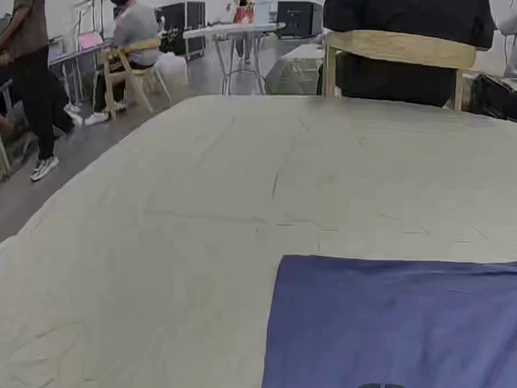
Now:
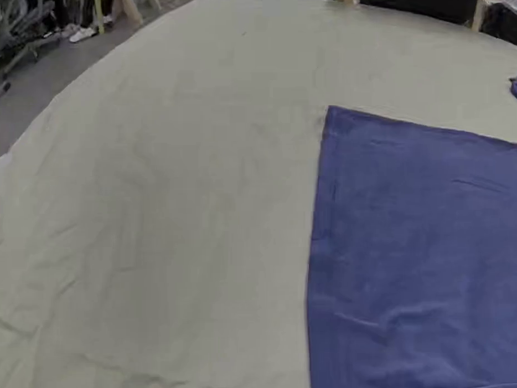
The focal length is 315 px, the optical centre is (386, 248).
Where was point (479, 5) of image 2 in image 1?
[459, 82]
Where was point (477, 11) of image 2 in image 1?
[458, 89]
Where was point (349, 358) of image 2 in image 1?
out of view
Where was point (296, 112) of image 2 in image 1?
[250, 230]
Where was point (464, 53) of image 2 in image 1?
[438, 140]
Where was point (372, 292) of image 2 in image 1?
out of view
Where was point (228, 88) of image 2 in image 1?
[194, 205]
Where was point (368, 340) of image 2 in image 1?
out of view
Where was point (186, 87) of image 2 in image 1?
[158, 202]
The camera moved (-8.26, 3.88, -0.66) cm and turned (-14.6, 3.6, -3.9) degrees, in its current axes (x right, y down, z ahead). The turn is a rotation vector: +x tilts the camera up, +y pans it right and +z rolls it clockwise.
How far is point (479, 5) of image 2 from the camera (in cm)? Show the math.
Same point in image 1: (459, 82)
Lens distortion: too large to triangulate
Estimated depth ≈ 93.2 cm
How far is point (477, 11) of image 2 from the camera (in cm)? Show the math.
Same point in image 1: (458, 89)
Lens distortion: too large to triangulate
Estimated depth ≈ 96.1 cm
